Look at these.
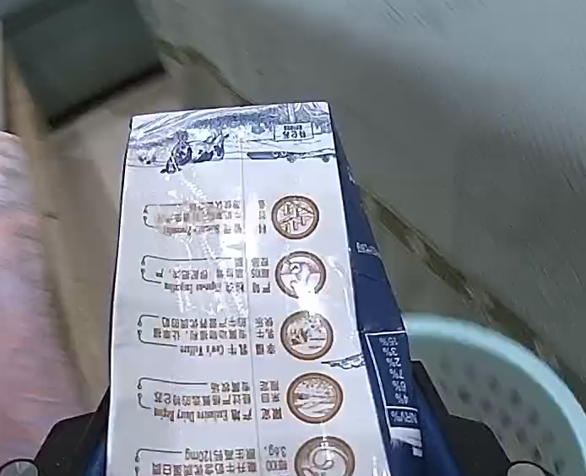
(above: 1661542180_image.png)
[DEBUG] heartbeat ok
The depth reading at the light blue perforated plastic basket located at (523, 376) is 336 mm.
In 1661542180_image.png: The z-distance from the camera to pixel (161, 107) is 1226 mm.
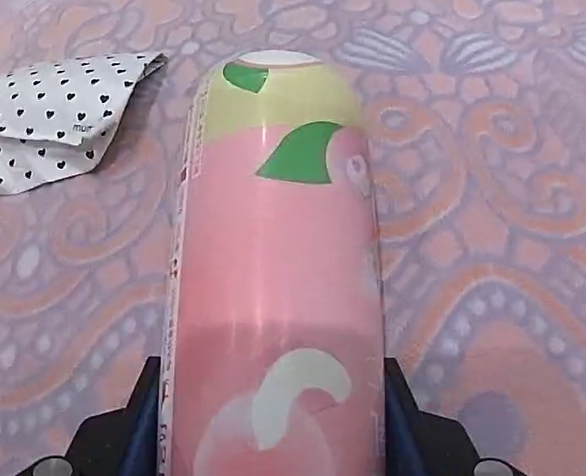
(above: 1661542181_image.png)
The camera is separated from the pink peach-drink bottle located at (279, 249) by 100 mm.
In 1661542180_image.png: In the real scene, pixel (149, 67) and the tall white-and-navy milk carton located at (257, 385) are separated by 1360 mm, point to point.
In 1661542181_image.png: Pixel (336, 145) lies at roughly 115 mm from the camera.
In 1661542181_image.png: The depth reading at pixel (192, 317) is 99 mm.
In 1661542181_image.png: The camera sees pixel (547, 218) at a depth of 146 mm.
